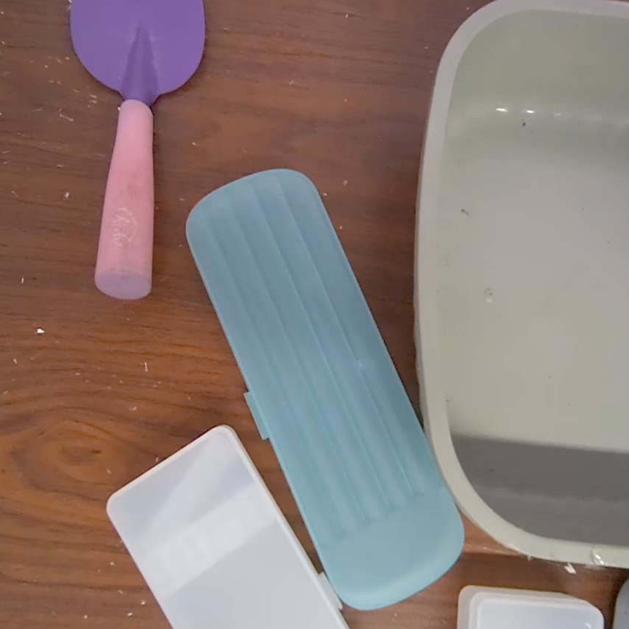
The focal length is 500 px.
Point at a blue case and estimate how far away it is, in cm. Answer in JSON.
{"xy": [325, 396], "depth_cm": 26.6}
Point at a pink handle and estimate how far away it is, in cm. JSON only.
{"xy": [128, 209], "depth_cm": 24.9}
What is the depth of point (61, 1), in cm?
29.3
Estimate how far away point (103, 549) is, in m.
0.258
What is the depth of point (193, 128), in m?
0.293
